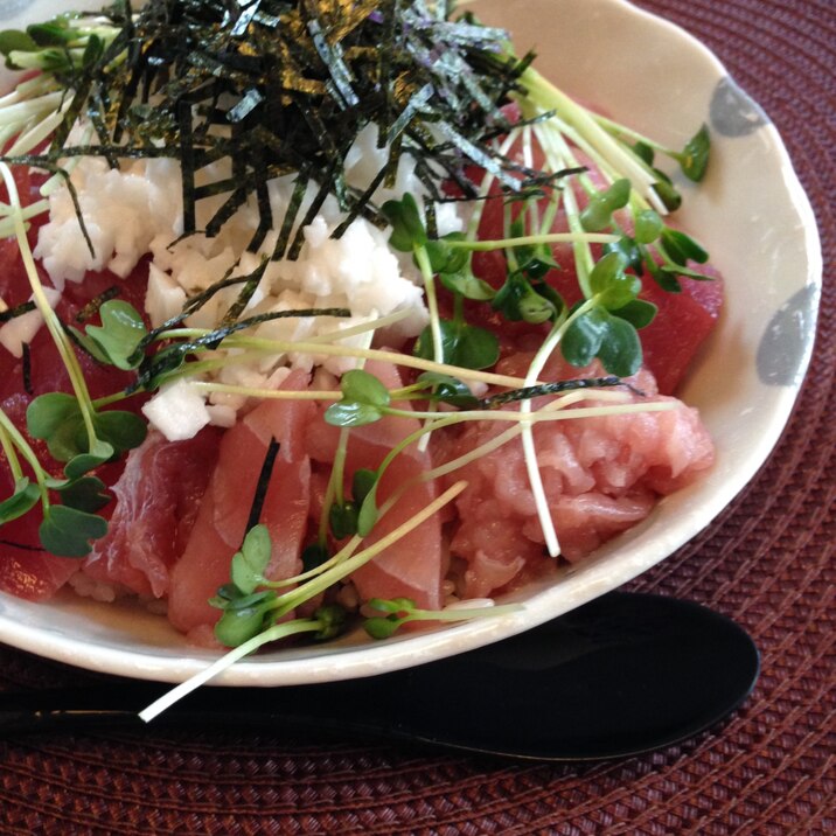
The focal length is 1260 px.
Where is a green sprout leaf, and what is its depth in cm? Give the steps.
Position in the image: (74, 434)
Endpoints: (26, 419), (139, 444)
Size in pixels = √((139 − 26)² + (444 − 419)²) = 116 px
Real size ≈ 2.1 cm
Distance = focal length × real size / size in pixels = 1260 × 2.1 / 116 = 22.8 cm
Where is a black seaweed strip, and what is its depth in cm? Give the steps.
Position in the image: (216, 339)
Endpoints: (125, 390), (347, 308)
Size in pixels = √((347 − 125)² + (390 − 308)²) = 237 px
Real size ≈ 4.2 cm
Distance = focal length × real size / size in pixels = 1260 × 4.2 / 237 = 22.3 cm
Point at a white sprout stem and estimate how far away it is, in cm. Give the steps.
Position in the image: (360, 353)
Endpoints: (160, 335), (542, 381)
Size in pixels = √((542 − 160)² + (381 − 335)²) = 385 px
Real size ≈ 7.0 cm
Distance = focal length × real size / size in pixels = 1260 × 7.0 / 385 = 22.9 cm
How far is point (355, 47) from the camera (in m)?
0.241
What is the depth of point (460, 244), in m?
0.245
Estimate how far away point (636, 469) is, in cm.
23.6
